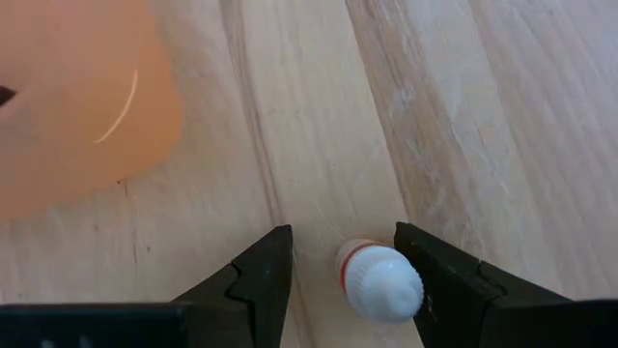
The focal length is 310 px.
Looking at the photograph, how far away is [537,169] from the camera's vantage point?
0.109 meters

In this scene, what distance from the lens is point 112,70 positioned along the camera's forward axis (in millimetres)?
105

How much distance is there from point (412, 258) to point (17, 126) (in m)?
0.131

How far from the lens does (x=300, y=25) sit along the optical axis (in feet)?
0.355

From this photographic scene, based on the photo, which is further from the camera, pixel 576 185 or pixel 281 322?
pixel 576 185

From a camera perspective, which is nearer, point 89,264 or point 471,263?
point 471,263

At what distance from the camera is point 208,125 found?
0.343ft

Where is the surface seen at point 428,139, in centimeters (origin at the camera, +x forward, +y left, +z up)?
(10.7, -4.0, 1.3)

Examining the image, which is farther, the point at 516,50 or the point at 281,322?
the point at 516,50

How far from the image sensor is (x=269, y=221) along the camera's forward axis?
0.103 meters

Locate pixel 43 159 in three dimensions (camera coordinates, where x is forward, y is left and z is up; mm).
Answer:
(102, 88, 6)

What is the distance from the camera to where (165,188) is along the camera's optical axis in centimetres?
10.3

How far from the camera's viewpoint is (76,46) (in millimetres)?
105

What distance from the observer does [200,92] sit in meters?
0.105

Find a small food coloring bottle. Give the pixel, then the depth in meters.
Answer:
(379, 281), 0.070 meters

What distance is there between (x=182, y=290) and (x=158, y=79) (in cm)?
7.0

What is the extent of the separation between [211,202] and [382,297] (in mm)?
62

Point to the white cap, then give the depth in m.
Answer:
(396, 289), 0.069 m

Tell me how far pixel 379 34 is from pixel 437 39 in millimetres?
21
